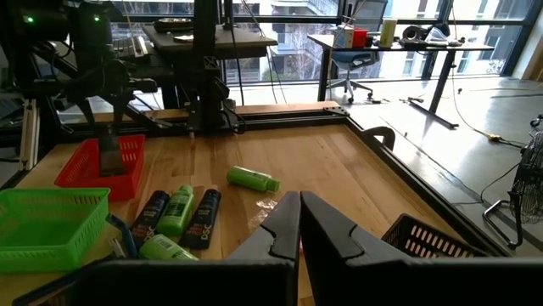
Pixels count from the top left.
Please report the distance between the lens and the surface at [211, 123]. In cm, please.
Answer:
Maybe 69.6 cm.
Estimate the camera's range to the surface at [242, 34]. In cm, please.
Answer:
It's 125.2 cm away.
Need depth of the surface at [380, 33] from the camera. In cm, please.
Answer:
It's about 238.0 cm away.
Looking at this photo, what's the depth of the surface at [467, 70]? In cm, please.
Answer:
Roughly 404.3 cm.
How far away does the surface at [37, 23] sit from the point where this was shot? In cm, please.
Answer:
Its depth is about 38.2 cm.
